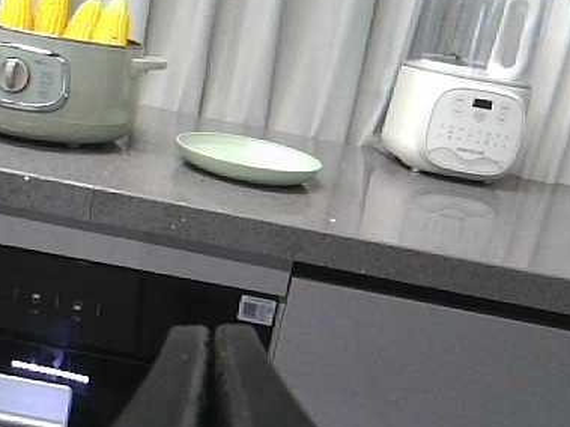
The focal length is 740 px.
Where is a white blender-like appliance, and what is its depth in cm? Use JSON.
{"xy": [453, 122], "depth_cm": 118.1}
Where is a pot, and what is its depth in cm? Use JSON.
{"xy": [23, 83], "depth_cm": 86.8}
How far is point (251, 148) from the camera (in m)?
1.075
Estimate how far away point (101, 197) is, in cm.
79.2
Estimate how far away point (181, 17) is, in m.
1.378
